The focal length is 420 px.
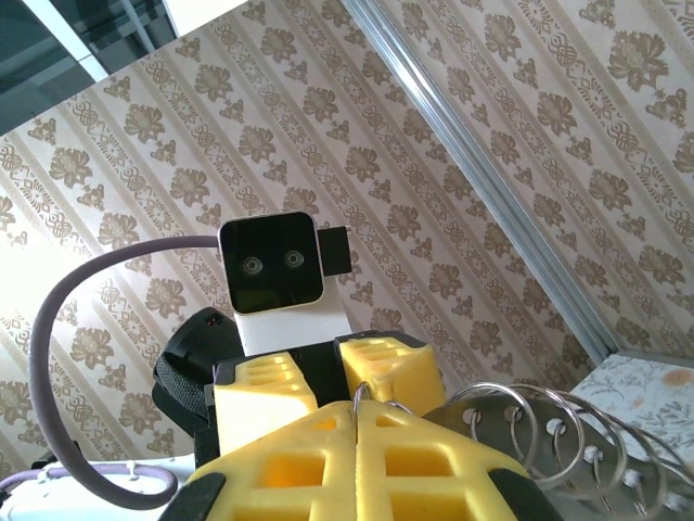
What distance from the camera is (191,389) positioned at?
0.771 feet

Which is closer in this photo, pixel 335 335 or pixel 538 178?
pixel 335 335

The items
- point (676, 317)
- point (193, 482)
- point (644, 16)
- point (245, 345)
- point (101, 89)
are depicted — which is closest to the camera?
point (193, 482)

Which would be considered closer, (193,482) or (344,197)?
(193,482)

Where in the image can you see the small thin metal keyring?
(367, 393)

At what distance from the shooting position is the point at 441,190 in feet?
2.69

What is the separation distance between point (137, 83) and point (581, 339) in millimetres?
960

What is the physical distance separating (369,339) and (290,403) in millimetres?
65

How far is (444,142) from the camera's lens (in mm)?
824

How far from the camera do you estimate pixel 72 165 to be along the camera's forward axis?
71.1cm

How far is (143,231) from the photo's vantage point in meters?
0.72

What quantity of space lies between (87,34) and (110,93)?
2521mm

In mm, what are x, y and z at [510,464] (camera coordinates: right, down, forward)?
(25, 31, 64)

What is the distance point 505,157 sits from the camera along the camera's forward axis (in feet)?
2.49

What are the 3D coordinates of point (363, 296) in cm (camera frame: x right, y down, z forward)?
(2.5, 6.7, 78.0)

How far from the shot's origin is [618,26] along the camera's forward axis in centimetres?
46.3

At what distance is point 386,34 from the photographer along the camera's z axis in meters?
0.80

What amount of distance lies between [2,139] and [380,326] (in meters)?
0.71
